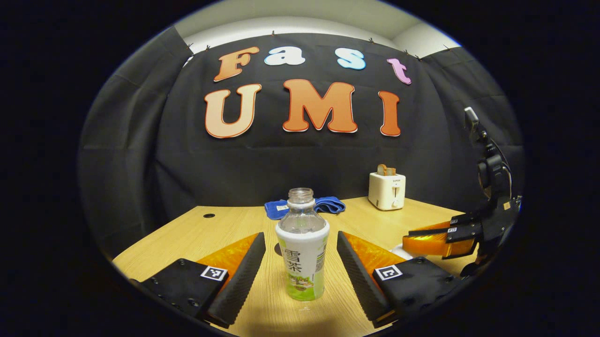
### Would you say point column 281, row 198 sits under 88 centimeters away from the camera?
yes

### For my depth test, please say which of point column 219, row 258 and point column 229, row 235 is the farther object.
Point column 229, row 235, I'd say.

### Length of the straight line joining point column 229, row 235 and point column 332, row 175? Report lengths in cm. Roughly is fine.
About 51 centimeters.

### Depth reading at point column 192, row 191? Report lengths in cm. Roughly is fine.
I'd say 62 centimeters.

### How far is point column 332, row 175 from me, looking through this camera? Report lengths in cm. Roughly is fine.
Its depth is about 68 centimeters.

